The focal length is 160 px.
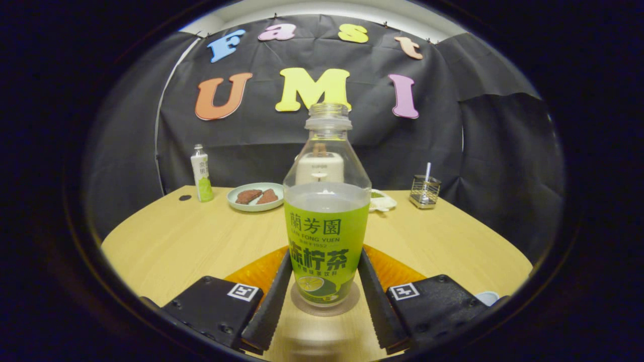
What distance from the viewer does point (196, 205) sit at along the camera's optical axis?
38.9 cm

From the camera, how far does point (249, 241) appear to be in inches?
10.52

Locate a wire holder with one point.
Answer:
(424,191)

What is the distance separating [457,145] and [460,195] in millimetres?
347

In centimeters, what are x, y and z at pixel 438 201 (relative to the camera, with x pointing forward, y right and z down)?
(49.7, 41.8, 7.2)

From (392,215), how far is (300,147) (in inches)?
17.63

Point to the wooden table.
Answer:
(170, 247)

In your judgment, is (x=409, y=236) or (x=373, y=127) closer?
(x=409, y=236)

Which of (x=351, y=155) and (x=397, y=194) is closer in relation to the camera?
(x=351, y=155)

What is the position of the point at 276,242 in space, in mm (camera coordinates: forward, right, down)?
(278, -94, 126)

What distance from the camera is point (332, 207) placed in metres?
0.087

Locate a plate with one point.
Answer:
[255,197]

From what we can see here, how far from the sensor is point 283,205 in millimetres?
460

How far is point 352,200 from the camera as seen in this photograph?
9.1 centimetres

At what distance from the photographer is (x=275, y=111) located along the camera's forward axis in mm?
579

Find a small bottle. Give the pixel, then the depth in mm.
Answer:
(202,174), 391 mm

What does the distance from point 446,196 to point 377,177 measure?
1.637 ft

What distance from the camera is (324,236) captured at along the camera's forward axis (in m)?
0.088

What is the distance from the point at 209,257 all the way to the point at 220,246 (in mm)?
41

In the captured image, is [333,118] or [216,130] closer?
[333,118]

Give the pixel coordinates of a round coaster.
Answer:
(325, 310)

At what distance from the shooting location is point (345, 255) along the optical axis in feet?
0.313
